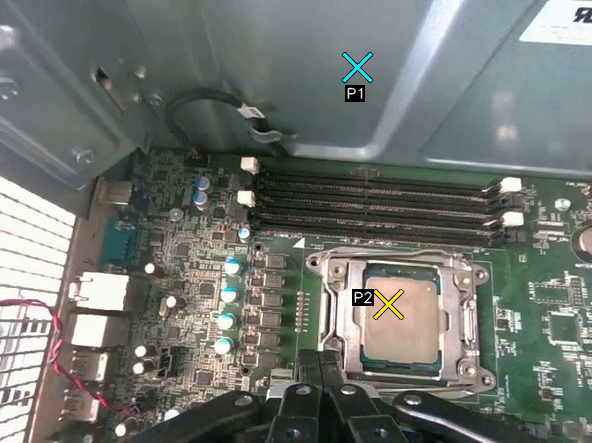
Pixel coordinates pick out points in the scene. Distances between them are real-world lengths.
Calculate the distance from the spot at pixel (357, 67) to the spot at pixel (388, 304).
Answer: 11.7 cm
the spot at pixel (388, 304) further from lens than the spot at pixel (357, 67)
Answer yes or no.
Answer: yes
